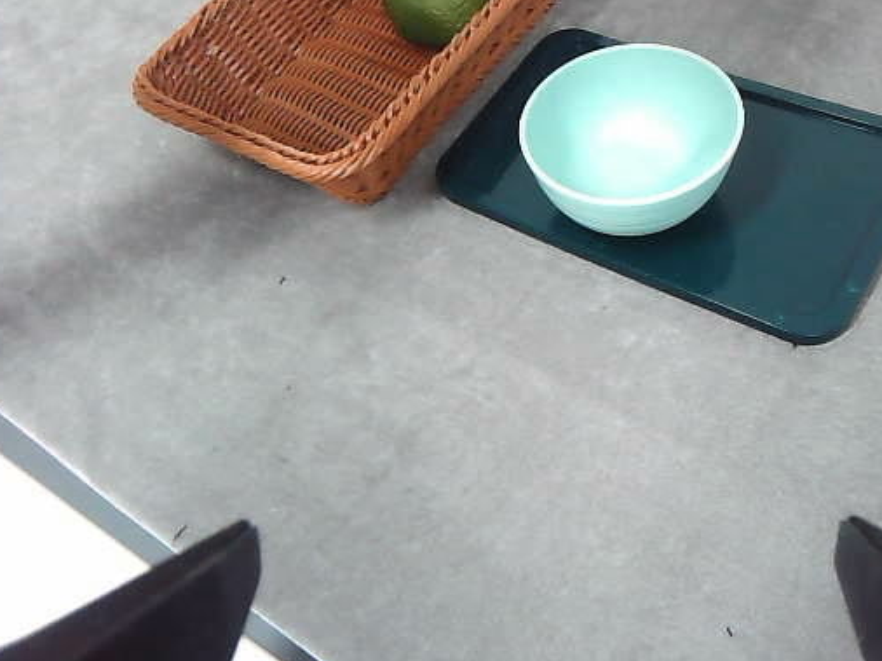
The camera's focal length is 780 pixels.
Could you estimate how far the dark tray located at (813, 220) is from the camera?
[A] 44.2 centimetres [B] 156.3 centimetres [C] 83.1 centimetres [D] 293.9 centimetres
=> [A]
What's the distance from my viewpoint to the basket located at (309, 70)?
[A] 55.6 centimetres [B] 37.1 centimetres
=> [A]
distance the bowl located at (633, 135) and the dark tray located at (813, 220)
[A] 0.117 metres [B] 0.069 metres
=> [A]
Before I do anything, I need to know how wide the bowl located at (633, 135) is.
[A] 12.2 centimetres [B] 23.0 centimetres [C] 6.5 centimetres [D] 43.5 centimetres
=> [A]
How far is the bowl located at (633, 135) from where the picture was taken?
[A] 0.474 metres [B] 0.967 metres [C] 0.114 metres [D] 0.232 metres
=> [A]
